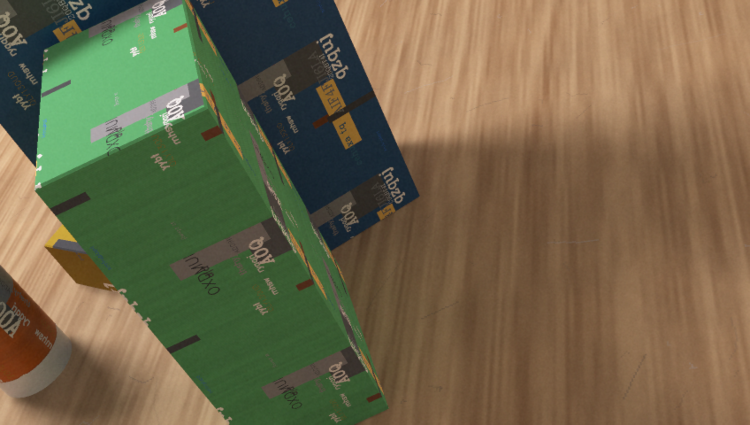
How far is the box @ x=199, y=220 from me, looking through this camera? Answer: about 312 mm
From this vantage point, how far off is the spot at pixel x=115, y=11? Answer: about 372 mm
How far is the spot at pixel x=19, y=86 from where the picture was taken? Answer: about 372 mm
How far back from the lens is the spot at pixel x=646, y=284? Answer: about 400 mm
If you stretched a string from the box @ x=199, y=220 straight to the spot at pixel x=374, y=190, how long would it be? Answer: about 178 mm
